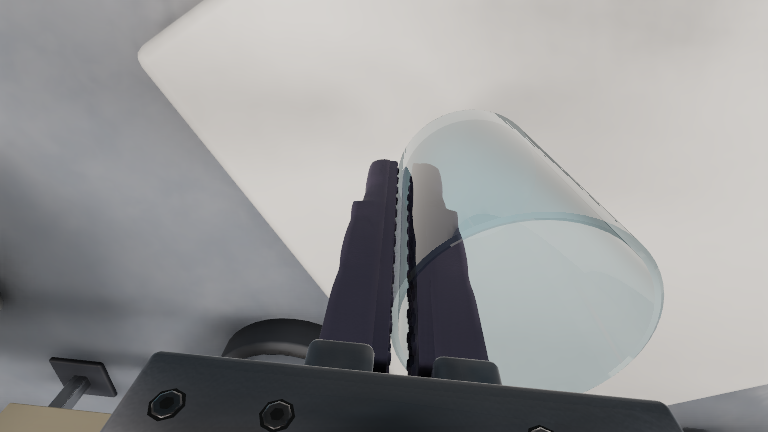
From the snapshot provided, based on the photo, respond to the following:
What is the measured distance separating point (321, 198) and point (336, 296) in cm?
19.8

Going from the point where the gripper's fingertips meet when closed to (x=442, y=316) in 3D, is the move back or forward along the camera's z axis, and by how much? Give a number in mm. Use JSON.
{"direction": "back", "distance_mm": 80}

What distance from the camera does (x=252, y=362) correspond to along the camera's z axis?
6.2 cm

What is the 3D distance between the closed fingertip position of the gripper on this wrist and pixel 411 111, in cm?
9.3

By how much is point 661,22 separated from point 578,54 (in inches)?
1.65

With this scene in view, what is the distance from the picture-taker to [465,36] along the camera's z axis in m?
0.221

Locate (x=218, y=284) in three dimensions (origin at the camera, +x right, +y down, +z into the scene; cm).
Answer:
(-15.3, 6.3, 36.9)

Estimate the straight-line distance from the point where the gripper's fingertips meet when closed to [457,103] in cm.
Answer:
9.7

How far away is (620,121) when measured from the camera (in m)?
0.240

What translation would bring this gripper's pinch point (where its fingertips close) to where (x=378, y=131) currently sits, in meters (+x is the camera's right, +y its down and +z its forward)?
(-0.012, -0.039, 0.086)

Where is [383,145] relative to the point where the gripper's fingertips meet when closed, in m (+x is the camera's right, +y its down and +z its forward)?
(-0.008, -0.031, 0.091)

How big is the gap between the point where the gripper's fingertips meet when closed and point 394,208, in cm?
4.1

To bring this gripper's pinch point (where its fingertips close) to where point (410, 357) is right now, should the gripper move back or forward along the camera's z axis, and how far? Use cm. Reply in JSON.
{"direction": "back", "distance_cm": 8.0}

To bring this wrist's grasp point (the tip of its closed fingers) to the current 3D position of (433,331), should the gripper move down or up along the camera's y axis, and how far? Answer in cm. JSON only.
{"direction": "down", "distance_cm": 4.0}

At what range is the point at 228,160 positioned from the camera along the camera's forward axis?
0.272 m

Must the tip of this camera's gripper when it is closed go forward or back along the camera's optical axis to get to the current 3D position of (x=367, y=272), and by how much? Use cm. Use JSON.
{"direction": "back", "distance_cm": 6.9}

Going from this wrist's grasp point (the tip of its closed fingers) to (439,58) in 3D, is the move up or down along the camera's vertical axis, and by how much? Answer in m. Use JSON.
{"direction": "up", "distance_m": 0.075}

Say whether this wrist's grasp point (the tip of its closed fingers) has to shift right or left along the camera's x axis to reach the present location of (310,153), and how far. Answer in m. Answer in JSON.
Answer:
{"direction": "left", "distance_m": 0.057}

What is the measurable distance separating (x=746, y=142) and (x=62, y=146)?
0.468 m

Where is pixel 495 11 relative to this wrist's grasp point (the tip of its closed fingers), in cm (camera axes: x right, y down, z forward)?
(5.2, -9.4, 4.6)
